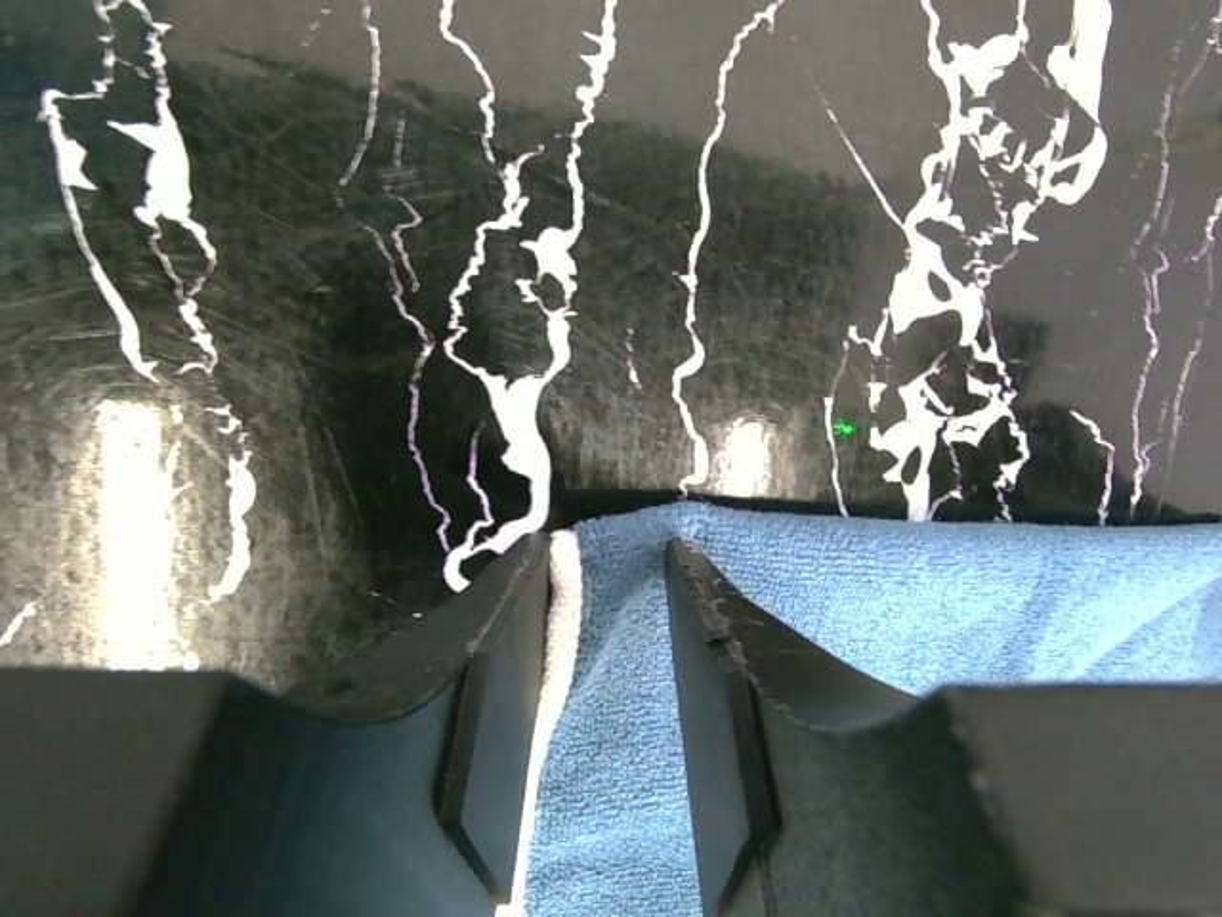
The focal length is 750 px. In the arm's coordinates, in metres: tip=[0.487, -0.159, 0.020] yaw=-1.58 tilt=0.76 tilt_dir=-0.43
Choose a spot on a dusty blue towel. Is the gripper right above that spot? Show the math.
Dusty blue towel: at (927, 606)
Spot straight below the gripper: (600, 559)
Gap right in the picture ≈ 0.082 m
Gap up in the picture ≈ -0.019 m
Picture right, in the arm's axes = (cos(yaw), sin(yaw)) = (cos(-1.58), sin(-1.58)) = (-0.009, -1.000)
Picture up, in the arm's axes = (-sin(yaw), cos(yaw)) = (1.000, -0.009)
Move = gap right × picture right + gap up × picture up = 0.082 × (-0.009, -1.000) + (-0.019) × (1.000, -0.009) = (-0.020, -0.082) m
Target = tip + move = (0.487, -0.159) + (-0.020, -0.082) = (0.467, -0.241) m
Distance to move = √((-0.020)² + (-0.082)²) = 0.084 m
Lined up (within 0.02 m)? 0.084 ≥ 0.02, so no
